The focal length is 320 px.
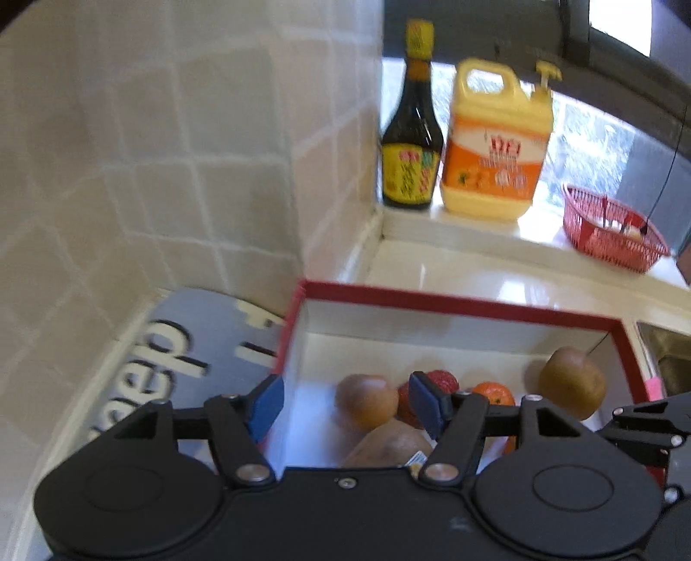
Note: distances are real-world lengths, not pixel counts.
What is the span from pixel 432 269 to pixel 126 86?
40.6 cm

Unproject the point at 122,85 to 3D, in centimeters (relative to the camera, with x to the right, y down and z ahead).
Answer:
(-16.4, -15.9, 15.0)

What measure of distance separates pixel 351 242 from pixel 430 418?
0.907 ft

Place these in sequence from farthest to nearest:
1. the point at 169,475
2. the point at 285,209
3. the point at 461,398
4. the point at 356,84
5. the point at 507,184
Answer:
the point at 507,184
the point at 356,84
the point at 285,209
the point at 461,398
the point at 169,475

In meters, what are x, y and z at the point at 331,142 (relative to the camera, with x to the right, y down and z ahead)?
(-0.013, -0.127, 0.232)

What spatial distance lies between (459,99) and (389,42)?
0.396 feet

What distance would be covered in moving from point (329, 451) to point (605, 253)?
46.7 cm

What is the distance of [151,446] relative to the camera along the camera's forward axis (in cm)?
6.2

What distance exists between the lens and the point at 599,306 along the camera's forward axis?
37.1cm

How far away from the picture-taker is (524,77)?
30.7 centimetres

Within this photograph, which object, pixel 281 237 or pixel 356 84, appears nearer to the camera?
pixel 281 237

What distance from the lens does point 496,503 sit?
0.154 ft

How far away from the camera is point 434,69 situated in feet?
1.103

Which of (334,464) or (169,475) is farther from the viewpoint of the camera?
(334,464)

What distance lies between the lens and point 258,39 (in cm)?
12.4

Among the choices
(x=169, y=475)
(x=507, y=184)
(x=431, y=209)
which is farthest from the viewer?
(x=431, y=209)

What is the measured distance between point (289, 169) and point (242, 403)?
0.463ft

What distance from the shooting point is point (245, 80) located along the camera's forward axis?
143mm

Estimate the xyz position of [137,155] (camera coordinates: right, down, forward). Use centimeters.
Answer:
(-16.6, -11.6, 19.5)

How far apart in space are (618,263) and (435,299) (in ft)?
1.276

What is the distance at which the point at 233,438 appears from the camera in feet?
0.237

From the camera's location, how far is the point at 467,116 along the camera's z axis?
333mm

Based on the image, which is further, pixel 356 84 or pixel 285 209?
pixel 356 84
